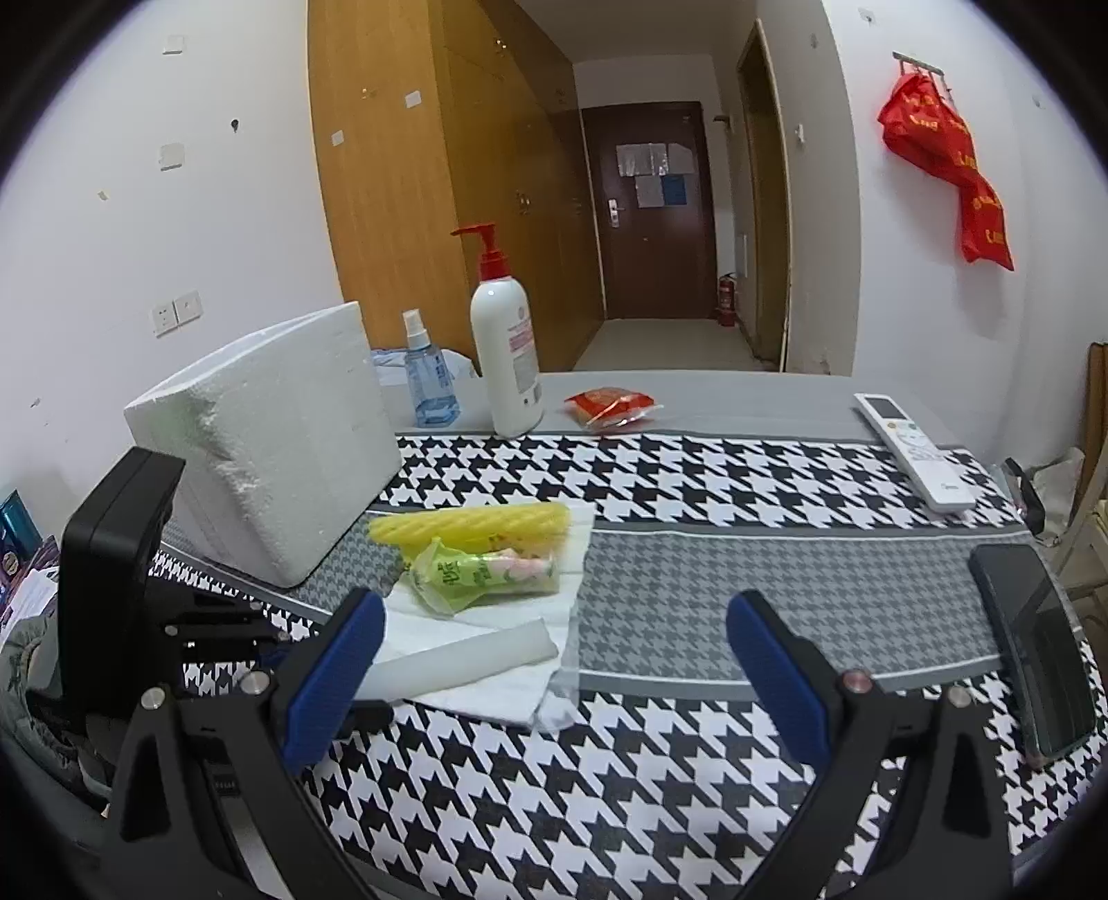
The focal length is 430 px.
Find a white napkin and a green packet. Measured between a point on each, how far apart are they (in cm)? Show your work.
White napkin: at (510, 698), depth ≈ 18.0 cm
Green packet: at (448, 579), depth ≈ 21.3 cm
Offset across the image ≈ 6.1 cm
Depth offset = 21.3 - 18.0 = 3.3 cm
Distance = sqrt(offset across the image^2 + depth offset^2) = sqrt(6.1^2 + 3.3^2) = 6.9 cm
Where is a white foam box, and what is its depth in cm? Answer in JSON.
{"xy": [278, 426], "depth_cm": 24.0}
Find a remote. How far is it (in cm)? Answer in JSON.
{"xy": [894, 420], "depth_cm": 30.5}
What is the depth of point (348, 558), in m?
0.28
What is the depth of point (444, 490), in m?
0.34
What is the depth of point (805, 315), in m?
1.49
